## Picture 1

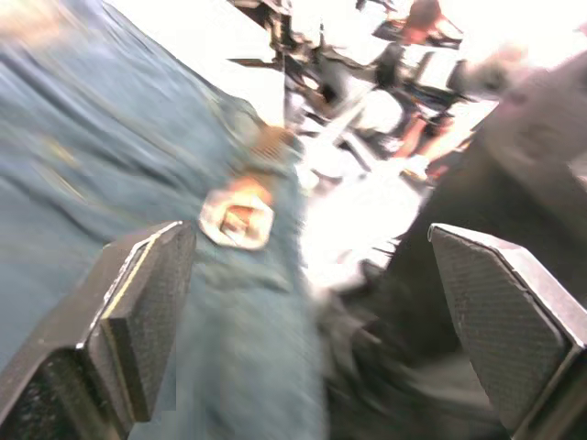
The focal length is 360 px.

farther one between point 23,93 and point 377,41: point 377,41
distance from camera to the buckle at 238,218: 33.3 cm
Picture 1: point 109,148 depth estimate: 27.9 cm
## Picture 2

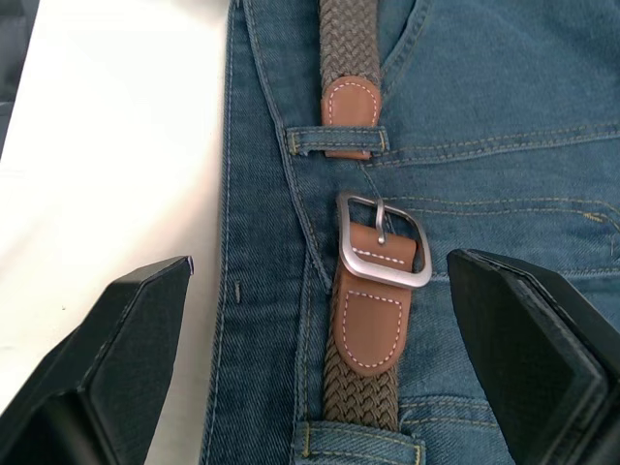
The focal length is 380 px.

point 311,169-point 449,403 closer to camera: point 449,403
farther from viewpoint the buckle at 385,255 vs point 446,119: point 446,119
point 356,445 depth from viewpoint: 11.1 cm
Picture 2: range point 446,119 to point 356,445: 14.0 cm
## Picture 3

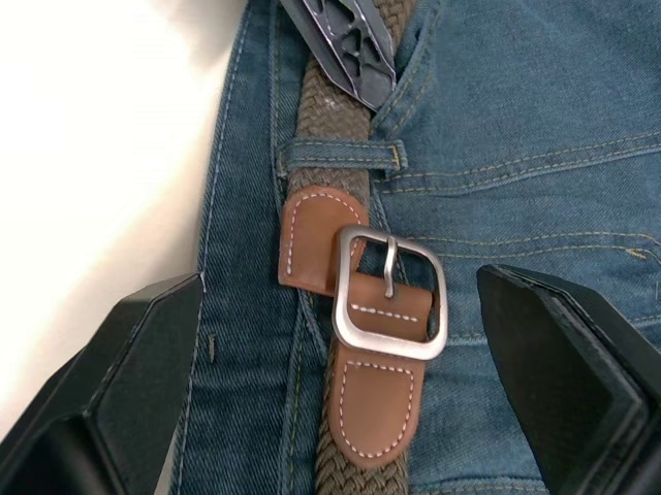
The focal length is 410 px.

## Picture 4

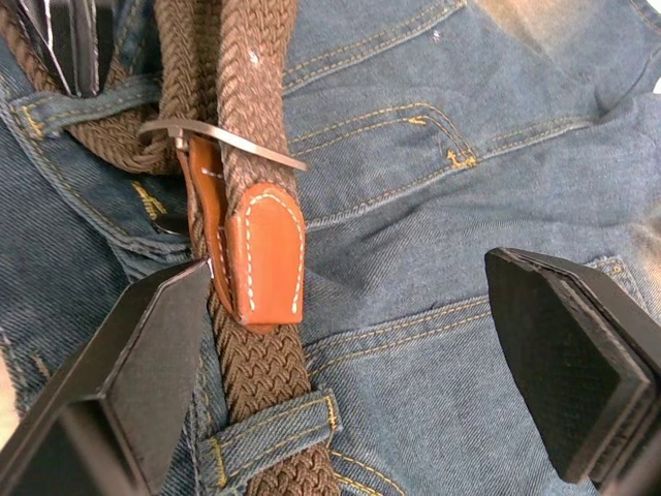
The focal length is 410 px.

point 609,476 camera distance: 6.4 cm
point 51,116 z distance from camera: 13.0 cm
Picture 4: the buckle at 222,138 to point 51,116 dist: 6.3 cm
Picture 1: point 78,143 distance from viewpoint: 26.3 cm
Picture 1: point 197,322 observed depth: 23.7 cm
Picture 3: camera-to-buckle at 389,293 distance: 12.5 cm
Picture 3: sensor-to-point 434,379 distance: 13.1 cm
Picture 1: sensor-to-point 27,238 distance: 20.0 cm
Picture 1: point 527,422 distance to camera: 6.6 cm
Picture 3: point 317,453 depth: 11.2 cm
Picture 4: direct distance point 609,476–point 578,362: 1.8 cm
